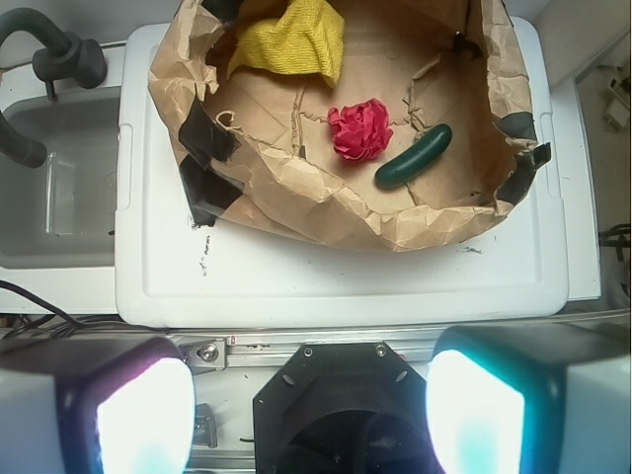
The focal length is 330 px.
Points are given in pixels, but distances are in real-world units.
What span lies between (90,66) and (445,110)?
1.162 feet

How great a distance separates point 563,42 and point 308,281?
1.027ft

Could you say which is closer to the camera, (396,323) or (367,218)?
(367,218)

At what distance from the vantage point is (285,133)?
0.978ft

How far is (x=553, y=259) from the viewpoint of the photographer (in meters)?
0.28

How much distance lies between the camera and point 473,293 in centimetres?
27.9

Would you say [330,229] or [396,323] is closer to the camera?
[330,229]

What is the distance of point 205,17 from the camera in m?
0.21

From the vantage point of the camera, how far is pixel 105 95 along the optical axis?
0.34 meters

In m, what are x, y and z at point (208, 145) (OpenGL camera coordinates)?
(-0.056, 0.059, -0.199)

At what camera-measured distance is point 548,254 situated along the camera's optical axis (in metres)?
0.28

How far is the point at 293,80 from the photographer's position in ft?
0.99

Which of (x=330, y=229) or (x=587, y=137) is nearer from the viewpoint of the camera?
(x=330, y=229)

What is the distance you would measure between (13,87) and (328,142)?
0.37 metres

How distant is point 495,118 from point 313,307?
0.19 m

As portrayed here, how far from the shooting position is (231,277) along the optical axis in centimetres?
28.7

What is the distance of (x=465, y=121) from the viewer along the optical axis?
290 mm

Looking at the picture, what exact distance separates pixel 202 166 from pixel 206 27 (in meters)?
0.10

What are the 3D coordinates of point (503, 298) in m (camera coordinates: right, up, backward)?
(0.178, -0.050, -0.278)

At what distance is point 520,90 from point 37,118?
0.47m

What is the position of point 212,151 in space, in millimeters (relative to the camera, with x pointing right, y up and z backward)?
(-54, 56, -201)
